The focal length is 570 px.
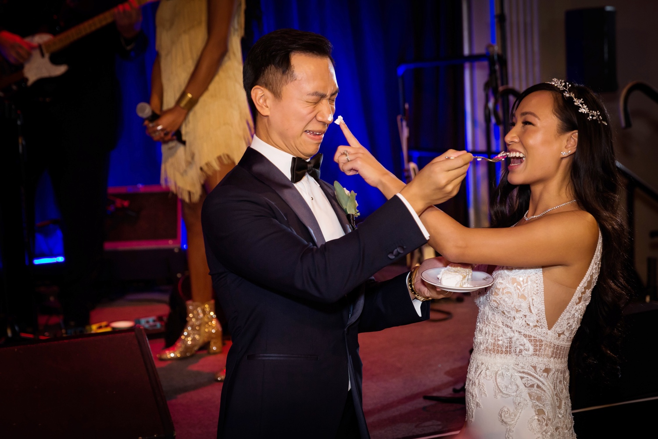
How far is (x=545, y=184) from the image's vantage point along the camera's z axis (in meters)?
1.93

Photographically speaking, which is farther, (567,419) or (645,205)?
(645,205)

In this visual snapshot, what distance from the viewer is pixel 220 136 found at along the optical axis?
3270 mm

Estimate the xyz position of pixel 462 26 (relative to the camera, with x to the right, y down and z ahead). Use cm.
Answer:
(146, -211, 621)

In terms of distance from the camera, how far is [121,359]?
1.80 meters

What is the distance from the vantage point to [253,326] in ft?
4.78

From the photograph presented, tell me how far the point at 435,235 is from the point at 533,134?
1.81 ft

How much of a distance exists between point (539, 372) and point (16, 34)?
13.7 feet

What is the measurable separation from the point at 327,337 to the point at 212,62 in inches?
85.5

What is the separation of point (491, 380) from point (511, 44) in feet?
15.9

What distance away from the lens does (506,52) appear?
19.0ft

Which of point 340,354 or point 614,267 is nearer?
point 340,354

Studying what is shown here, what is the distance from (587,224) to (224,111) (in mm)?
2174

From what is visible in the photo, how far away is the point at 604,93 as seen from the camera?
5887mm

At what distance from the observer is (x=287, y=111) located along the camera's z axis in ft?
5.24

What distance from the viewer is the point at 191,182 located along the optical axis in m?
3.36

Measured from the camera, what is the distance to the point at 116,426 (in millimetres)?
1443

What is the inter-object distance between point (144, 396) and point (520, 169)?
137 cm

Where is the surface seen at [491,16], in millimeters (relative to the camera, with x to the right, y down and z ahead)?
(1714, -2140, 5992)

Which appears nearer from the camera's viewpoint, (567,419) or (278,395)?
(278,395)

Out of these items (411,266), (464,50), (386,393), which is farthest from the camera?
(464,50)

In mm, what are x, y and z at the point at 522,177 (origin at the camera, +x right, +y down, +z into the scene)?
(647, -142, 1902)

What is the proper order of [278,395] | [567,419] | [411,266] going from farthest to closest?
[411,266] > [567,419] > [278,395]
